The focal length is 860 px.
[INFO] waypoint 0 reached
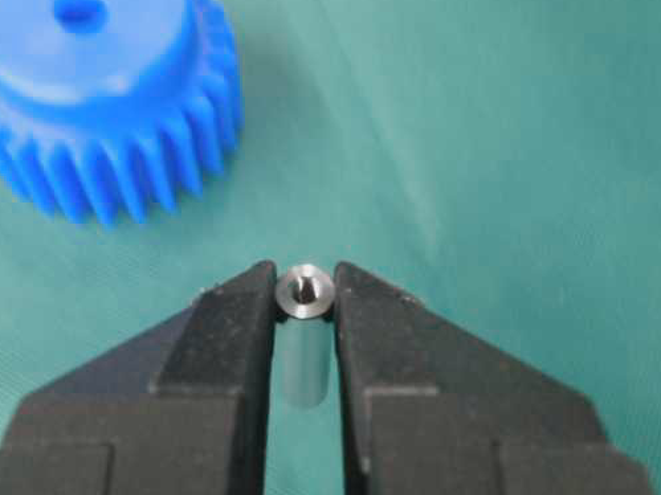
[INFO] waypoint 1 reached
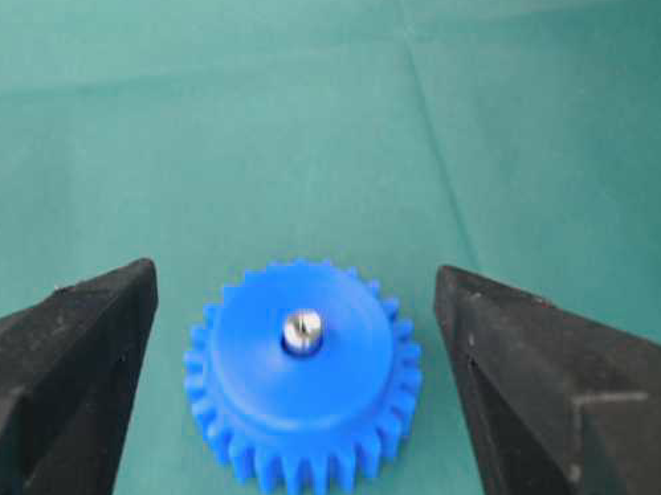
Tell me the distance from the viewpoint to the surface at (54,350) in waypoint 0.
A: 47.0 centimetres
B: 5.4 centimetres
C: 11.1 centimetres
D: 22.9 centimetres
D
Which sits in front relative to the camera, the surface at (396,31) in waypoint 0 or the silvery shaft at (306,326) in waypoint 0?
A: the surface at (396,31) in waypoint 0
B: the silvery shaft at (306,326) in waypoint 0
B
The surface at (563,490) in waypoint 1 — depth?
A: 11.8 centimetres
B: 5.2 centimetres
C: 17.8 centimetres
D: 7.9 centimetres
A
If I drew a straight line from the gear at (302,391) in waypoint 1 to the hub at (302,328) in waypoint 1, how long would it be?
1.9 centimetres
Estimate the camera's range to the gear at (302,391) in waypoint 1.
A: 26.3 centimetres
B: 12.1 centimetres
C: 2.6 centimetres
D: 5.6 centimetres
A
